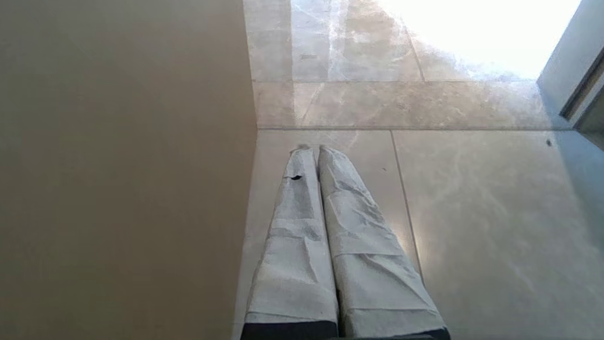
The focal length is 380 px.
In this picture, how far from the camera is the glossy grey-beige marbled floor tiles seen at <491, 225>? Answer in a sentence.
I'd say 0.936 m.
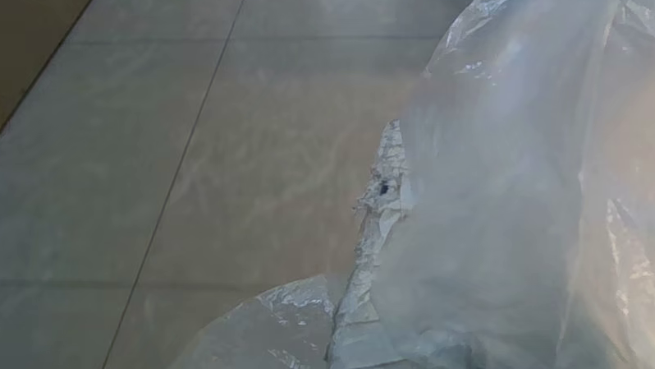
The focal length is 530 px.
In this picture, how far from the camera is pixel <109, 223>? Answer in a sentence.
I'd say 0.979 m.
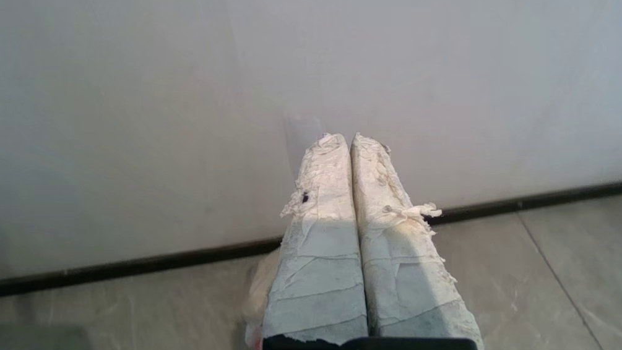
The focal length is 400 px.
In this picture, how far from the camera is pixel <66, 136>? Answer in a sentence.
I'd say 0.568 m.
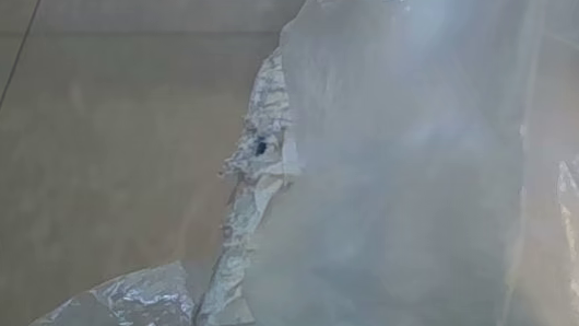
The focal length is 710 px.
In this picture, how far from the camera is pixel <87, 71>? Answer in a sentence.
I'd say 1.026 m.
